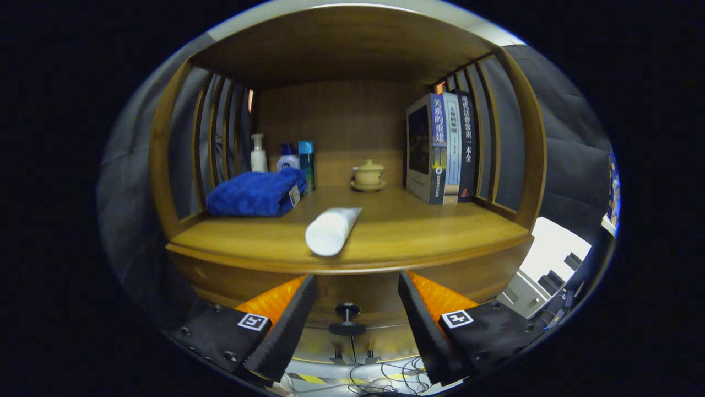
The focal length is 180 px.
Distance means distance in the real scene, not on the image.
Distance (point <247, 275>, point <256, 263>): 0.9 in
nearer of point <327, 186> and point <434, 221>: Point <434, 221>
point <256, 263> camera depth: 6.3 in
